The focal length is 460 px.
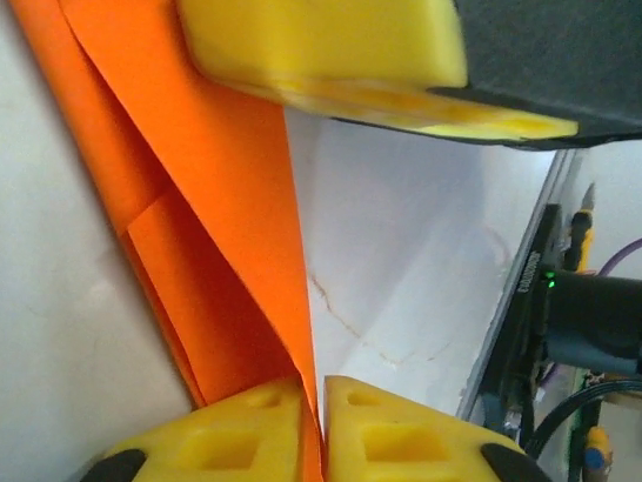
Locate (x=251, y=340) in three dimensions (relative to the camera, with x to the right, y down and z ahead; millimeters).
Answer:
(-13, 18, 84)

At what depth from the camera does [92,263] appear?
0.064 m

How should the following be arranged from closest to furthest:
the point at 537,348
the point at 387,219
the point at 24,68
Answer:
1. the point at 24,68
2. the point at 387,219
3. the point at 537,348

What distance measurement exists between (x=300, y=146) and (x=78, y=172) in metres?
0.051

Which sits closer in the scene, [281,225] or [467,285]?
[281,225]

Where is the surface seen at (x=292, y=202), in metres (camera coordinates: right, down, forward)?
(-0.005, -0.007, 0.086)

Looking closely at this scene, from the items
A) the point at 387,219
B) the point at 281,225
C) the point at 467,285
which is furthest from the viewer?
the point at 467,285

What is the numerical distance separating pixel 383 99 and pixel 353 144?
0.058 m

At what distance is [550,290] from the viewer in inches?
11.97

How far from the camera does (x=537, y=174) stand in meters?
0.329

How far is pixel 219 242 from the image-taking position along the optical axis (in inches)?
2.92

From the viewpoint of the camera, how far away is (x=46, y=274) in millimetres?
59

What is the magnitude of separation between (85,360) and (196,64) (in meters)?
0.046

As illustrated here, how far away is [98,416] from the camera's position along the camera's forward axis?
6.8 cm

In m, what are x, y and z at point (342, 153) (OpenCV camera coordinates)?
(0.005, -0.022, 0.116)

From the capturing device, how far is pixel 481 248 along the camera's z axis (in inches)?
8.90

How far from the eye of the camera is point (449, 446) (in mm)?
65

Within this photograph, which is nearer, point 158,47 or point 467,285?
point 158,47

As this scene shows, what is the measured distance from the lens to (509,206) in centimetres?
26.9

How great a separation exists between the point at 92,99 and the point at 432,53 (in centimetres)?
4.3

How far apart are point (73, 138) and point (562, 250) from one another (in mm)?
407

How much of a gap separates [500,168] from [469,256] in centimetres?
6.2

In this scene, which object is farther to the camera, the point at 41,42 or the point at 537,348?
the point at 537,348
